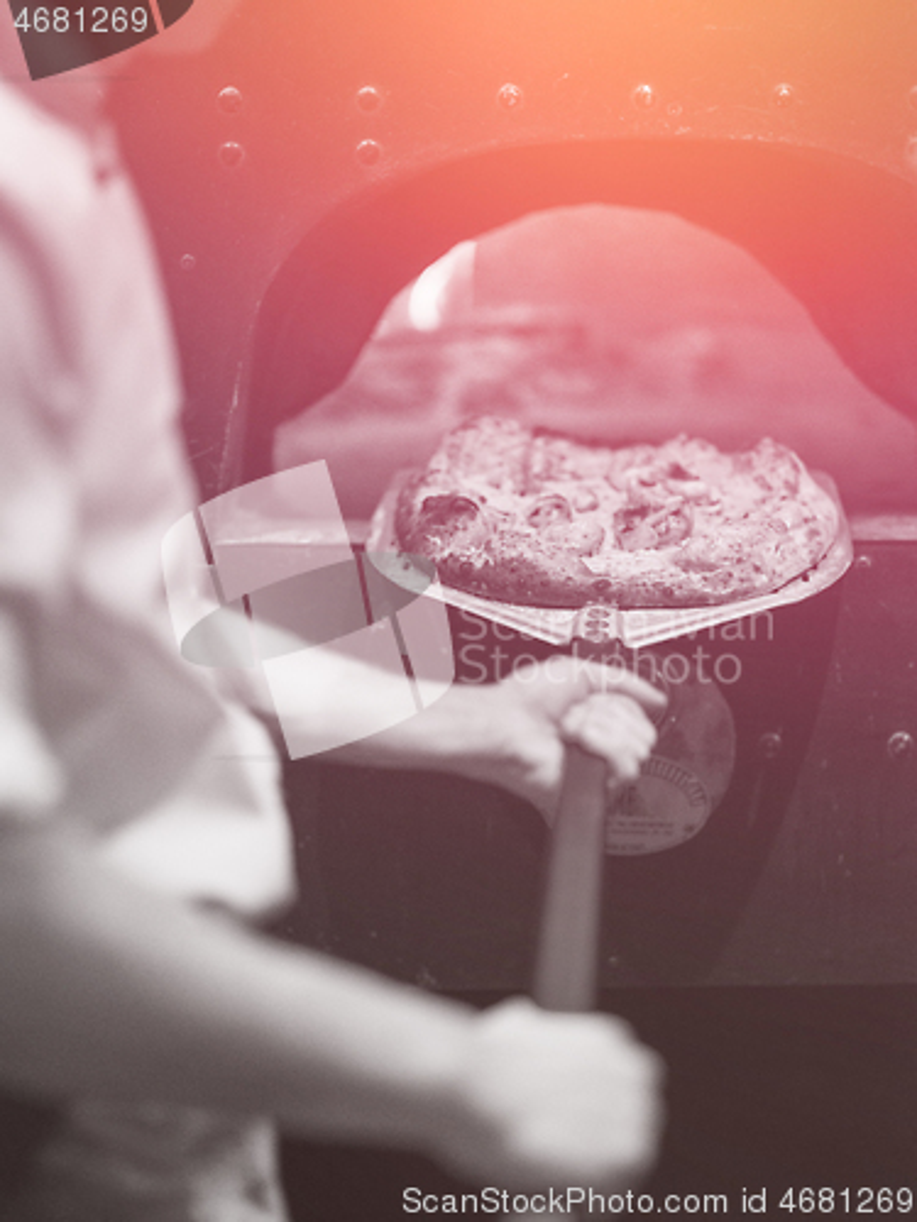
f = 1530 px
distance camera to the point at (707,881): 96.6 centimeters
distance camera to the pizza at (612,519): 101.5 centimeters
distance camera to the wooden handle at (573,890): 95.0 centimeters
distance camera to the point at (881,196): 92.0 centimeters
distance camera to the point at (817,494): 99.8 centimeters
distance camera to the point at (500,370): 96.1 centimeters
